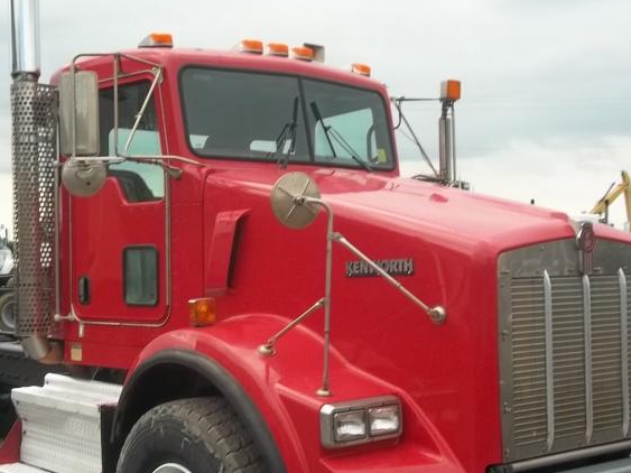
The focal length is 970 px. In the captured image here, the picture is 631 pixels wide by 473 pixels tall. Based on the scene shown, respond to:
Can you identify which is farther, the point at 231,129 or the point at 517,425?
the point at 231,129

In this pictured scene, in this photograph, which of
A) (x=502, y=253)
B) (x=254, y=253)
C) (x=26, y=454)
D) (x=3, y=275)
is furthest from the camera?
(x=3, y=275)

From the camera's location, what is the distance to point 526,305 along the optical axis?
11.8ft

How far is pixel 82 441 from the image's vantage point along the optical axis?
189 inches

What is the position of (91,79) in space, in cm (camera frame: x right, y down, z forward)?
(-102, -72, 439)

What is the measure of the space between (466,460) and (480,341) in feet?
1.40

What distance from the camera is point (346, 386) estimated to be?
3639mm

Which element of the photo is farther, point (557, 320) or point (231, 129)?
point (231, 129)

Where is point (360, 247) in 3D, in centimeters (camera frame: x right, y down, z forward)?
(18, 4, 389)

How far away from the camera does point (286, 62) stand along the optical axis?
206 inches

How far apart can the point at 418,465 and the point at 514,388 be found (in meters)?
0.45

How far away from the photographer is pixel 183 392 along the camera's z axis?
4.39 meters

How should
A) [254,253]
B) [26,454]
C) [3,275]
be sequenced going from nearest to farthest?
[254,253] → [26,454] → [3,275]

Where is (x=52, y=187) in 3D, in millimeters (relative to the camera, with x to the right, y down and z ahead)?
(-1468, -275, 5327)

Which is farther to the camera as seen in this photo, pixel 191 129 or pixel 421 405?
pixel 191 129

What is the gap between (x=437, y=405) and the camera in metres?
3.57

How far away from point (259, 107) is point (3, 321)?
15.0 m

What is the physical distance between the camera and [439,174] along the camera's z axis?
228 inches

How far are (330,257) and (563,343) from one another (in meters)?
0.95

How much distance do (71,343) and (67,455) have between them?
72 cm

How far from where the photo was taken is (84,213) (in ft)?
17.0

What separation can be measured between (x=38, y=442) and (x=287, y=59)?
2466 mm

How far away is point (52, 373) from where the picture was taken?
5.68m
